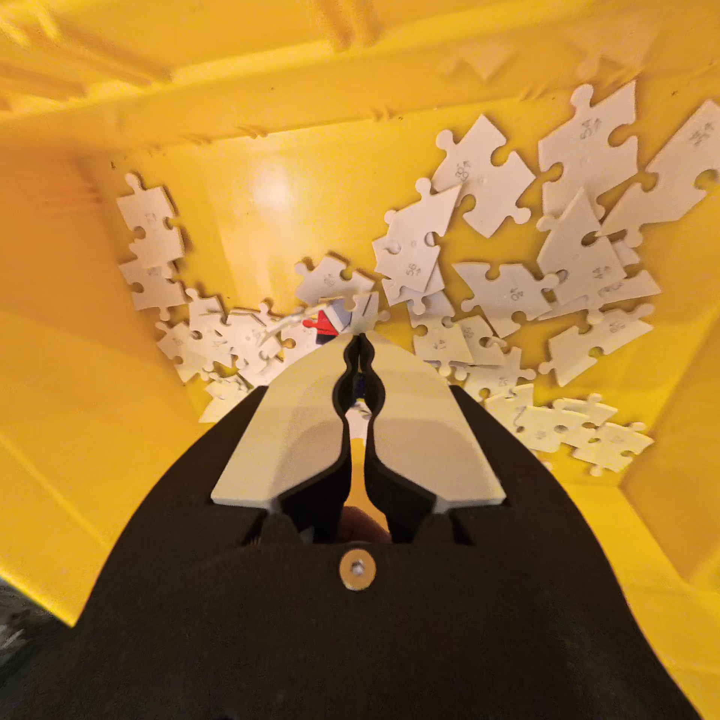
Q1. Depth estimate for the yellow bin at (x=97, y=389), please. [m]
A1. 0.147 m

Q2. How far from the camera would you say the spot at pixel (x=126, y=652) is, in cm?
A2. 4.1 cm

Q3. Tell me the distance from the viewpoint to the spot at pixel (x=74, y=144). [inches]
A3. 4.2 in

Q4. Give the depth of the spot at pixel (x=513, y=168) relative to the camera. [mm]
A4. 103 mm

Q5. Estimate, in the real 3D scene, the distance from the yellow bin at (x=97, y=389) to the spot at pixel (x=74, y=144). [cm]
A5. 10.3 cm

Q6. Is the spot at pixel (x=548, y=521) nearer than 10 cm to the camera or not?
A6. yes

